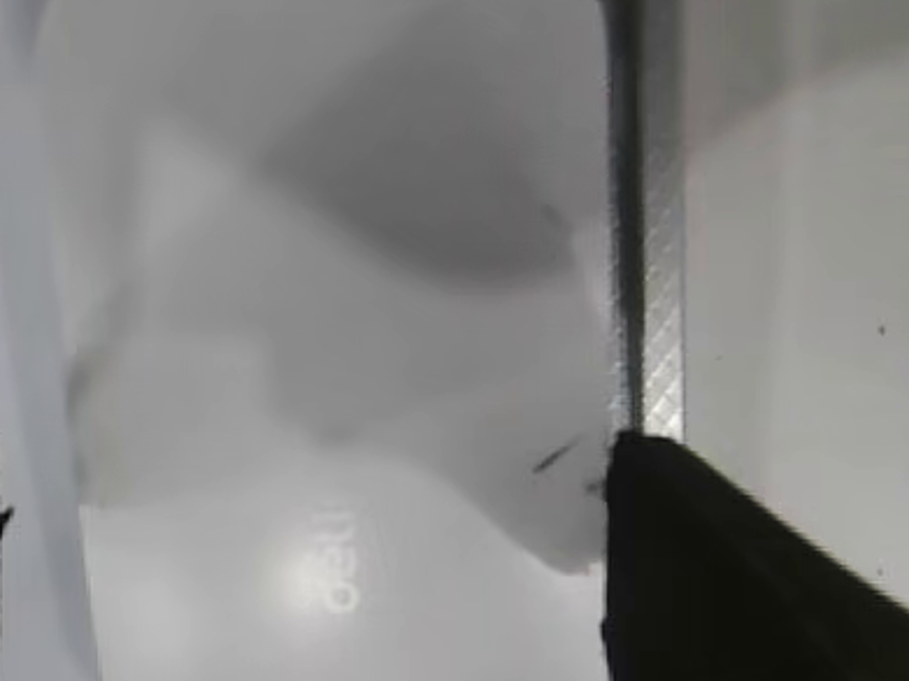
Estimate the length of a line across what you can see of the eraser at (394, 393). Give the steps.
Real size ~ 6.4 cm
Opposite edges: (67, 404), (613, 387)
Apparent size = sqrt((613 - 67)**2 + (404 - 387)**2) = 546 px
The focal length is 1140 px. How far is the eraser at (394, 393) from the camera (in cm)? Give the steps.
Distance = focal length * real size / apparent size = 1140 * 6.4 / 546 = 13.4 cm
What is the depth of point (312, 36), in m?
0.125
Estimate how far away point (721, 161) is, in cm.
15.8
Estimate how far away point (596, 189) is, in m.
0.125
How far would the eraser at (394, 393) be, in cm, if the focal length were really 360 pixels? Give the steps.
Distance = focal length * real size / apparent size = 360 * 6.4 / 546 = 4.2 cm
